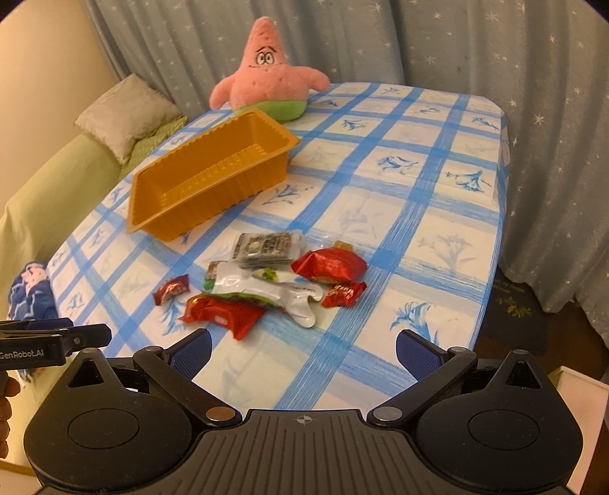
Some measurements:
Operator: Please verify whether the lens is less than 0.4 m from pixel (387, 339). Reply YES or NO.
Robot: YES
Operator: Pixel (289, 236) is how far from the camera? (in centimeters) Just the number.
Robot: 31.6
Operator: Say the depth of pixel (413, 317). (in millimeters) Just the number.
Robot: 240
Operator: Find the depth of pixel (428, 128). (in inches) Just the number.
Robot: 17.1
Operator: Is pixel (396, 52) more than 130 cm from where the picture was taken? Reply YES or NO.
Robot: NO
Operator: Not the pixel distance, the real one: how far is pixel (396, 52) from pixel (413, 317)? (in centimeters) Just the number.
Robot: 66.2
